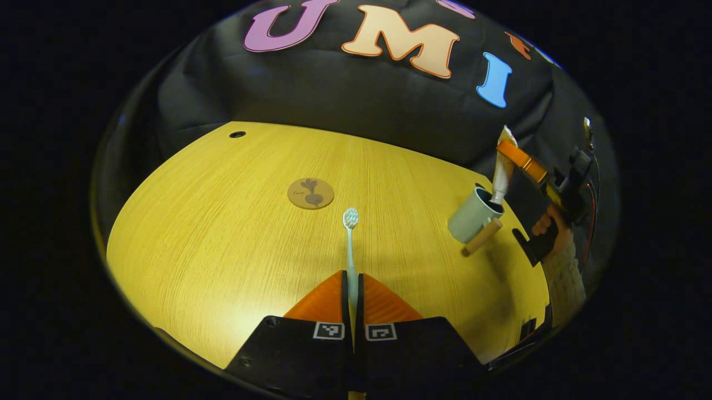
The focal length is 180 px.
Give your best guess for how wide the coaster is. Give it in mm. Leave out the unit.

84

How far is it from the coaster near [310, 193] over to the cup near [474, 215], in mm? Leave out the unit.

291

